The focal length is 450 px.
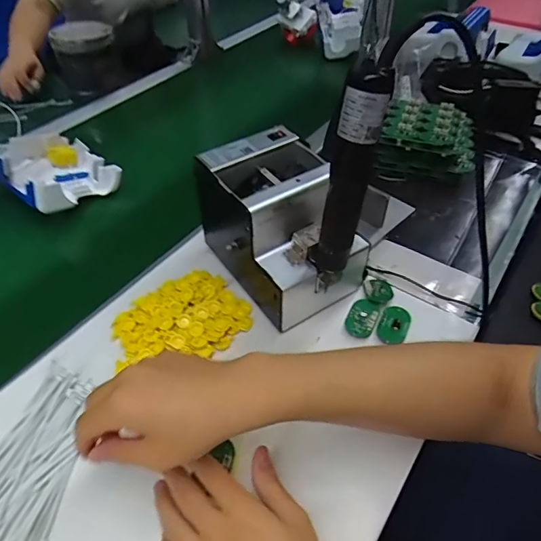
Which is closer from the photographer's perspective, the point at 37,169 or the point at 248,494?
the point at 248,494

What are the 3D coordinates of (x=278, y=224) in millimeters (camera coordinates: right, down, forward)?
(8, -50, 486)

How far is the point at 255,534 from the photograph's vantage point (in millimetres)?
330

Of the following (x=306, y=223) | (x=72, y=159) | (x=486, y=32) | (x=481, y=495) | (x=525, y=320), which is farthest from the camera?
(x=486, y=32)

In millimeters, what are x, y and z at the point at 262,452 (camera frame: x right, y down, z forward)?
(-7, 155, 381)

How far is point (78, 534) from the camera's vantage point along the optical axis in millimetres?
387

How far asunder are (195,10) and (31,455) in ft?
2.997

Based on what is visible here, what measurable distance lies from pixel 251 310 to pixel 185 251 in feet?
0.432

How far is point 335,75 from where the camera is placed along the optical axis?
1.078 meters

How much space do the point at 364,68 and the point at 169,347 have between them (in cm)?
33.4

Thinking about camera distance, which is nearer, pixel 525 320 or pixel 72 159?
pixel 525 320

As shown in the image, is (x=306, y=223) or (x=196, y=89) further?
(x=196, y=89)

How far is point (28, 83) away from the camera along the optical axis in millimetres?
887

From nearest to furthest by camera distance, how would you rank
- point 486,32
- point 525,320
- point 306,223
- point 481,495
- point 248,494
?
point 248,494 < point 306,223 < point 481,495 < point 525,320 < point 486,32

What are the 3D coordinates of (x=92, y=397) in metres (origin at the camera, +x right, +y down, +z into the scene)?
(-0.142, 0.101, 0.358)

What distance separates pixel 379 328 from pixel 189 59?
2.585 ft

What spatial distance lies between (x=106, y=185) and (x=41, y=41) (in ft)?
1.751

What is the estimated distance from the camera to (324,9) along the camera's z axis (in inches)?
41.01

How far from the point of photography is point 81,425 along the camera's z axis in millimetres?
341

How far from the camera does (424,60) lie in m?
0.836

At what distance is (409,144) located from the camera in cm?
68.7

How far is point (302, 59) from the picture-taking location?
43.21 inches

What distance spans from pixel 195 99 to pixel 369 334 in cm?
83.8
